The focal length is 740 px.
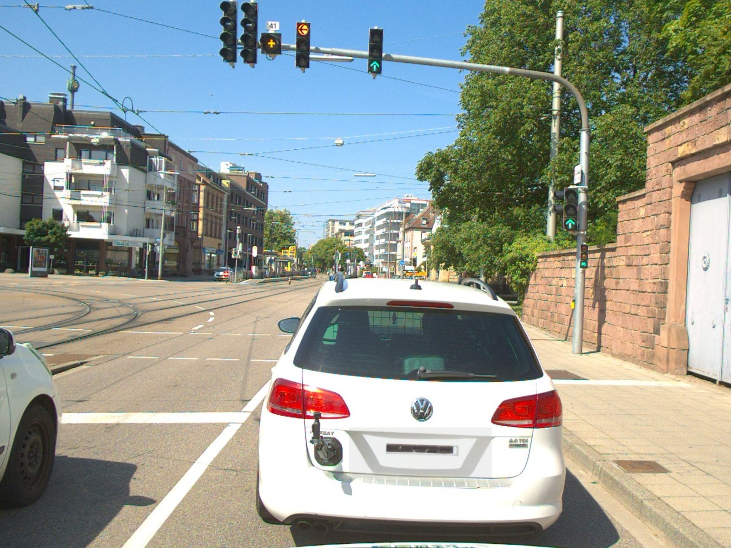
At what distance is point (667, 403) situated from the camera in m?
8.34

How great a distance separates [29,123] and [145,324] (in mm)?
59814

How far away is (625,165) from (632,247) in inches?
319

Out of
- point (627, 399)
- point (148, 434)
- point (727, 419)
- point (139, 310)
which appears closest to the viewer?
point (148, 434)

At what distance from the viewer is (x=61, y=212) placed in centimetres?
7064

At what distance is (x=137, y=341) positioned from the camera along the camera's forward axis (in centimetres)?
1463

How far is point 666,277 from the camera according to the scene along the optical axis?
11658mm

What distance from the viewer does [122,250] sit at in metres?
72.8

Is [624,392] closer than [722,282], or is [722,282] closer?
[624,392]

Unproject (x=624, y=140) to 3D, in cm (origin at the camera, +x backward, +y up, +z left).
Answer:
(-1948, 339, -693)

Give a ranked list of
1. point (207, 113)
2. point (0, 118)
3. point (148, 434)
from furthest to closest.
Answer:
1. point (0, 118)
2. point (207, 113)
3. point (148, 434)

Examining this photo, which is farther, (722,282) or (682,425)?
(722,282)

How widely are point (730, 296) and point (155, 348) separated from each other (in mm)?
9583

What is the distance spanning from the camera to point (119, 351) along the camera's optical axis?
510 inches

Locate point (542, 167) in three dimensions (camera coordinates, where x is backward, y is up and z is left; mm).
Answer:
(-26125, 3637, -6336)

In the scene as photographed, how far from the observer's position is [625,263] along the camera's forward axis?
13737 millimetres

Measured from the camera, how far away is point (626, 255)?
1373cm

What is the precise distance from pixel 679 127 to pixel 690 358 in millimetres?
3449

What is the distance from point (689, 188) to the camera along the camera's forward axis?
37.2ft

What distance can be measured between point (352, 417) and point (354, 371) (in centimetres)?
21

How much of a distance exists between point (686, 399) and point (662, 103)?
17391 mm

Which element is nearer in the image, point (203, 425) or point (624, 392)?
point (203, 425)

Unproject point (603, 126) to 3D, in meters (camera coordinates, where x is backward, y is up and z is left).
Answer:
(-19.65, 3.79, -6.41)
